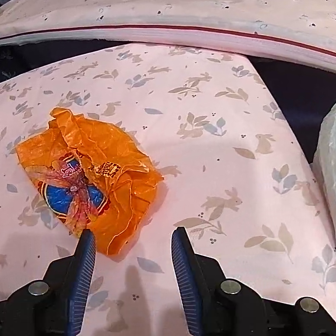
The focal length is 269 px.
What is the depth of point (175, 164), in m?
0.223
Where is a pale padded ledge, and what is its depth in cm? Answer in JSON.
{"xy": [174, 6], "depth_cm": 33.2}
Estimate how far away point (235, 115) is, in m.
0.236
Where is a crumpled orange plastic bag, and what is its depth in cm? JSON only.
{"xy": [88, 179], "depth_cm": 21.8}
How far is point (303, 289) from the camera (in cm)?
13.4
